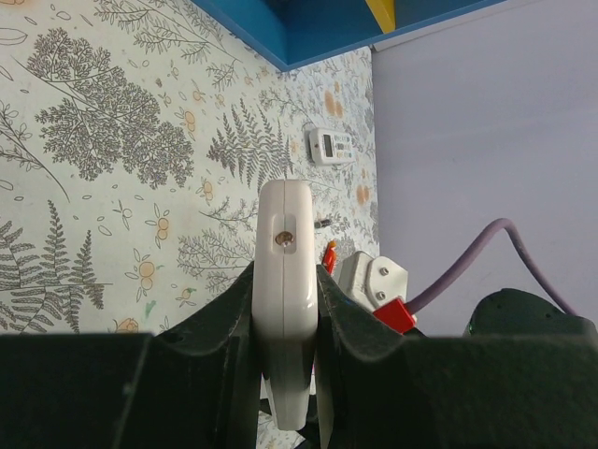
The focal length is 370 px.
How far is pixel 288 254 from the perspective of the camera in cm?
9.7

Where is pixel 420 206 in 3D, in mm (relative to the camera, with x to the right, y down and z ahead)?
(277, -46, 785)

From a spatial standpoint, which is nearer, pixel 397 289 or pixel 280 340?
pixel 280 340

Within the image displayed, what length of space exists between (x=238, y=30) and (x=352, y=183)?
0.351 m

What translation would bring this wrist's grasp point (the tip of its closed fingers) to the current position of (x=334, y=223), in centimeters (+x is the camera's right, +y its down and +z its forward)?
(6.8, -2.5, 41.4)

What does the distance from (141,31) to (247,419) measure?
0.953ft

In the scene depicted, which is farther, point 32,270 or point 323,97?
point 323,97

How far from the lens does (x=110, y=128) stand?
0.241 meters

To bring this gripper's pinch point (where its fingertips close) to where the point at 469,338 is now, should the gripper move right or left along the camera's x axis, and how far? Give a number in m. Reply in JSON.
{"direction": "right", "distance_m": 0.018}

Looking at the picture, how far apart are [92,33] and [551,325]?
33.5 centimetres

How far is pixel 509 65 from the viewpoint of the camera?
733 mm

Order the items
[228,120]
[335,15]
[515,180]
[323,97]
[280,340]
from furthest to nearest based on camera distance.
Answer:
[515,180]
[323,97]
[335,15]
[228,120]
[280,340]

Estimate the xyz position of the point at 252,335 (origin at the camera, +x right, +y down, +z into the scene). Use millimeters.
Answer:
(-8, 23, 77)

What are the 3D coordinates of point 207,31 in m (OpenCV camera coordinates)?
(-0.077, -0.181, 0.335)

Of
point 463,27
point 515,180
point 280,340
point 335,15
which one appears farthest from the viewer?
point 463,27

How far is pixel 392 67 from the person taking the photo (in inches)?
33.64

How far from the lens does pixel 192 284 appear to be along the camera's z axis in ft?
0.968

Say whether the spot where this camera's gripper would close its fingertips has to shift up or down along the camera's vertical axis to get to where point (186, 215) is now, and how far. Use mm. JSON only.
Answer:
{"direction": "up", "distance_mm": 28}

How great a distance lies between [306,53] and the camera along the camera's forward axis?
1.407 ft

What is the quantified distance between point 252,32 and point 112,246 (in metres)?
0.269

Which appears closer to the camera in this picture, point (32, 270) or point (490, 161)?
point (32, 270)

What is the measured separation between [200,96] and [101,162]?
121mm

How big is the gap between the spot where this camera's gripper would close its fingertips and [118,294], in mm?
144

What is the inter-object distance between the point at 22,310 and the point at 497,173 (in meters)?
0.779

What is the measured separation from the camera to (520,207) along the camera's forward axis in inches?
27.30

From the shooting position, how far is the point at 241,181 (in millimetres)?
363

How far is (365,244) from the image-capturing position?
27.03 inches
